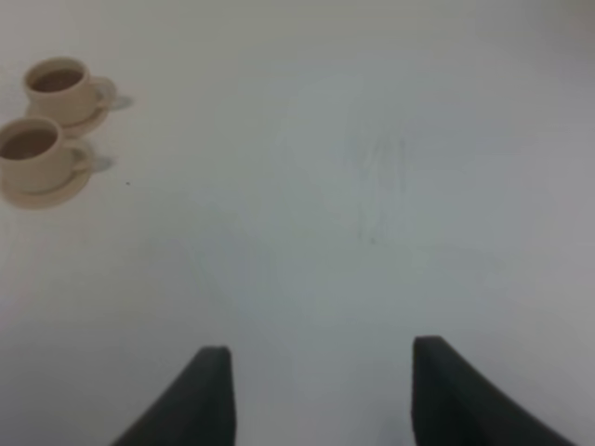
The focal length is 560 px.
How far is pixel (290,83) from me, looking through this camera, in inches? 20.8 in
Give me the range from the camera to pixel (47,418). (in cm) 9.0 cm
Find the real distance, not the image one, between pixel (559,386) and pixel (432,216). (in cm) 32.5 cm
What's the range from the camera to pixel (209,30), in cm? 58.7 cm
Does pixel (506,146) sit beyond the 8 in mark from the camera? yes
